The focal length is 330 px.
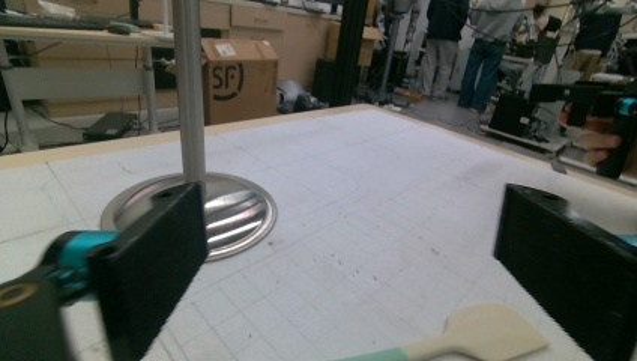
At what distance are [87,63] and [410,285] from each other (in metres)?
2.269

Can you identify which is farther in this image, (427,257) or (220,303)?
(427,257)

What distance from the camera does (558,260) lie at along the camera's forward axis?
0.072 m

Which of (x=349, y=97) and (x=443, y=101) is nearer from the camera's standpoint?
(x=349, y=97)

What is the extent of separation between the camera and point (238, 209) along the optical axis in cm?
30.0

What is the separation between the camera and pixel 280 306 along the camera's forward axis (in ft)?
0.713

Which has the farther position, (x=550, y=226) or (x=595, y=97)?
(x=595, y=97)

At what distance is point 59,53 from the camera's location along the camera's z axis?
1761 millimetres

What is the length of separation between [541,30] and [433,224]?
12.282 ft

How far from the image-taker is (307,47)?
11.020 ft

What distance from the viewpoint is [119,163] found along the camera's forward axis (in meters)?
0.363

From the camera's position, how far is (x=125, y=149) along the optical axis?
0.396 metres

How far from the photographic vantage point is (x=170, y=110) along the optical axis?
259.0cm

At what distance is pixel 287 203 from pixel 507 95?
322.1cm

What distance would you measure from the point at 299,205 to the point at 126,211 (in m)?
0.155

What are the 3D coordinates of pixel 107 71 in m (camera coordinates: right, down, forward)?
(-1.113, -0.574, 1.704)

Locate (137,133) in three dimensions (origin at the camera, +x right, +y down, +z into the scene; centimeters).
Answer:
(-114.9, -30.0, 205.5)

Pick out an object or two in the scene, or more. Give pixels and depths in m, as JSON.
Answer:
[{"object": "metal stand", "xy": [232, 211], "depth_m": 0.296}]
